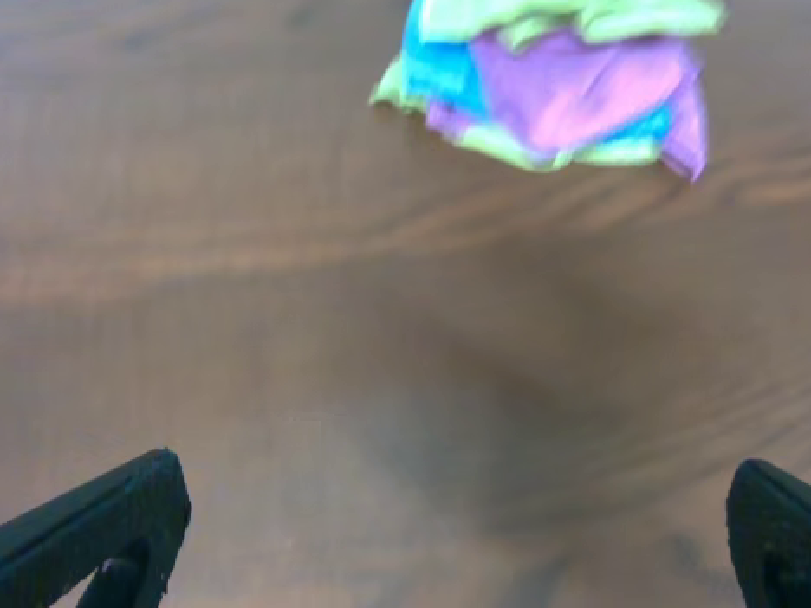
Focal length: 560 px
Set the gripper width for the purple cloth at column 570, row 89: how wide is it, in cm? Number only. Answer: 6.0
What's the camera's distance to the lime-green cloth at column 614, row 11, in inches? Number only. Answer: 12.9
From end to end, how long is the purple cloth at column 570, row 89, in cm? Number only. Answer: 12.6
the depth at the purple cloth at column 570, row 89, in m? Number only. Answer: 0.345
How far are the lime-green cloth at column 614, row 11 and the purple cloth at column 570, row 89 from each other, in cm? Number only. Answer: 4.9
